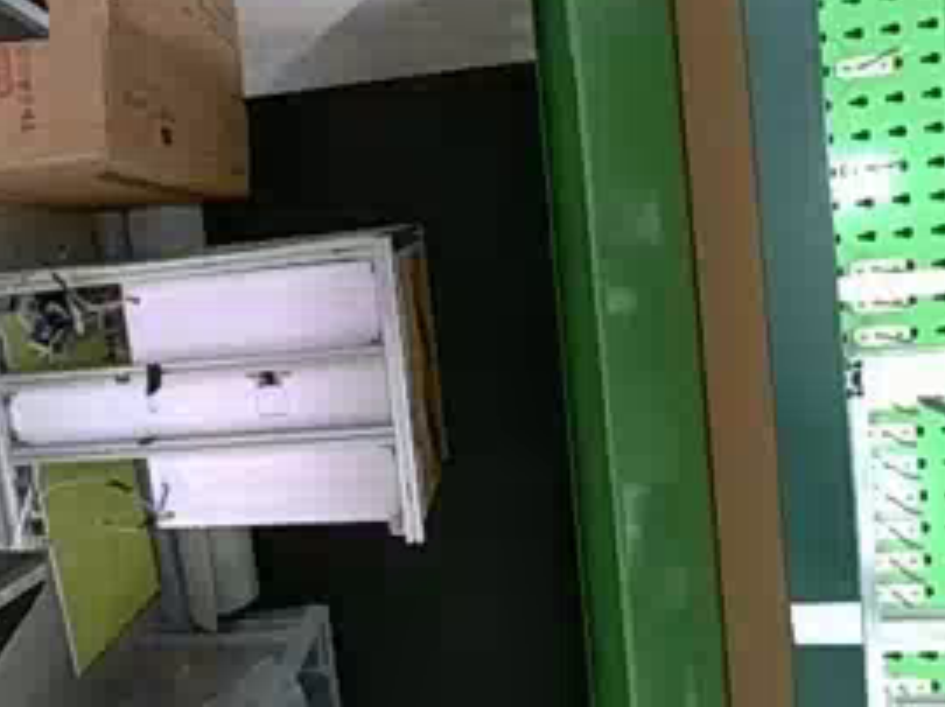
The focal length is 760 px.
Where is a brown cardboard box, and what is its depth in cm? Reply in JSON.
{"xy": [82, 120], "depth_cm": 75.2}
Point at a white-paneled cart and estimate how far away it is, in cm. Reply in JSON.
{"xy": [232, 365], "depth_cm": 90.3}
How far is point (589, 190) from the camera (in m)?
0.454
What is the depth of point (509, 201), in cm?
121.8
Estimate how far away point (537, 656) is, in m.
1.263
